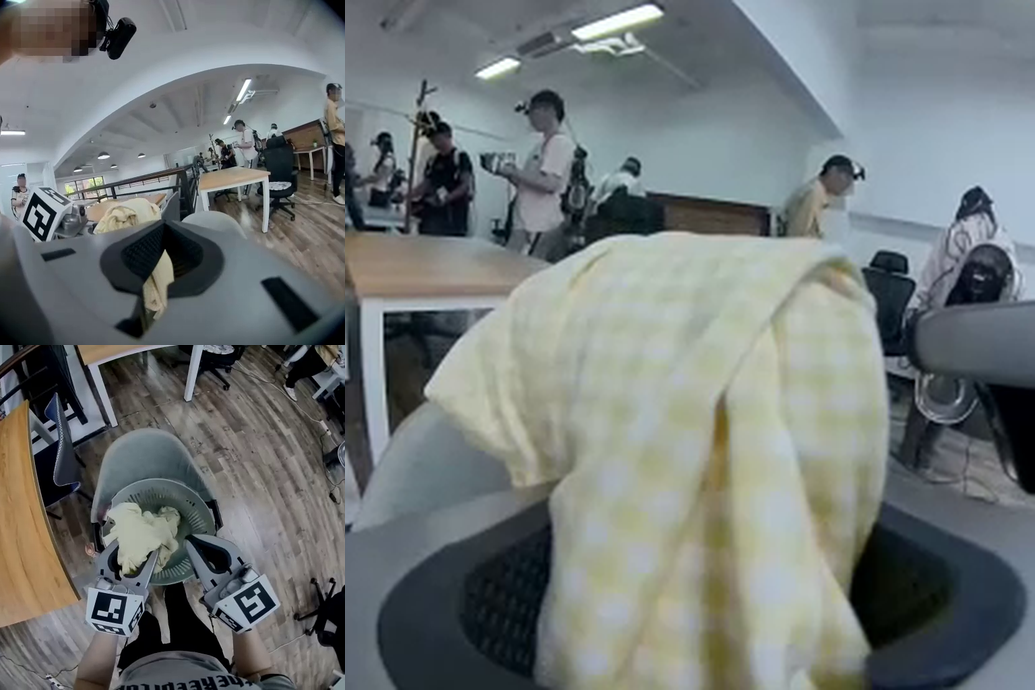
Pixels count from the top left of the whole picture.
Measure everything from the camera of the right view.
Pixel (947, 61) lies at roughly 231.8 centimetres from the camera.
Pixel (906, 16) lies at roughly 214.5 centimetres from the camera.
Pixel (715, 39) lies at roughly 307.0 centimetres from the camera.
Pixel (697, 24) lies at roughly 282.8 centimetres from the camera.
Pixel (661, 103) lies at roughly 390.5 centimetres from the camera.
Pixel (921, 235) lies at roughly 283.0 centimetres from the camera.
